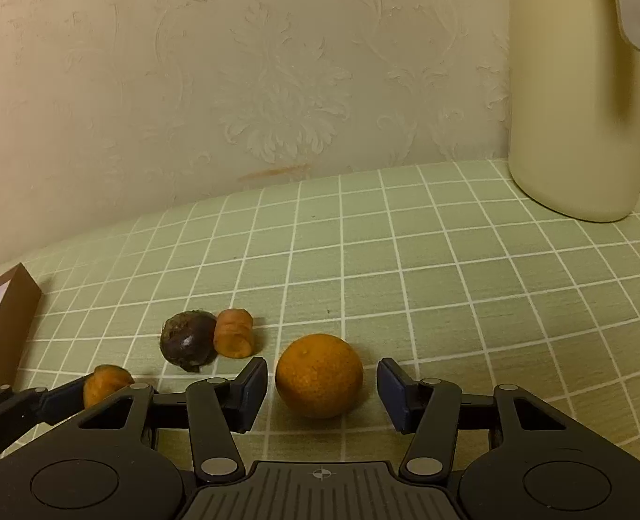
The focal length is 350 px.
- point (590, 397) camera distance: 12.3 centimetres
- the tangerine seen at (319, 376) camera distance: 14.0 centimetres
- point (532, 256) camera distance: 20.3 centimetres
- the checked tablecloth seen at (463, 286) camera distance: 19.8 centimetres
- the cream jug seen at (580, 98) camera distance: 16.4 centimetres
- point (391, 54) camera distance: 27.3 centimetres
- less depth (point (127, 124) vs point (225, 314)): point (225, 314)
